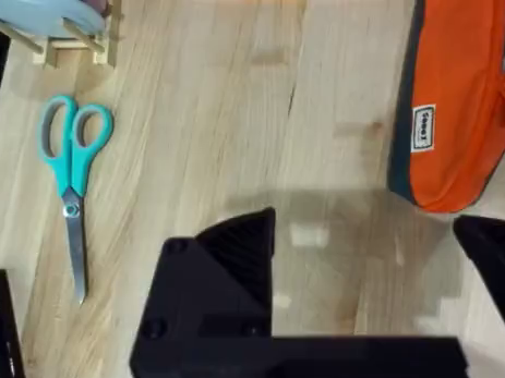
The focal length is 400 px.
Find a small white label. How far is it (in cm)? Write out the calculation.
Pixel: (423, 112)
Edge pixels: (423, 106), (423, 150)
Size in pixels = 150 - 106 = 44 px
Actual size ≈ 3.7 cm
Distance = focal length · actual size / size in pixels = 400 · 3.7 / 44 = 33.6 cm
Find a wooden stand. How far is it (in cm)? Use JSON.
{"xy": [98, 44], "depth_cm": 39.5}
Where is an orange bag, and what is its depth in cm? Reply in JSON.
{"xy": [465, 102], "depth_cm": 29.3}
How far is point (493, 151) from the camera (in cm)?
29.8
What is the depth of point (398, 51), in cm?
37.2
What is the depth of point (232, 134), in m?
0.386
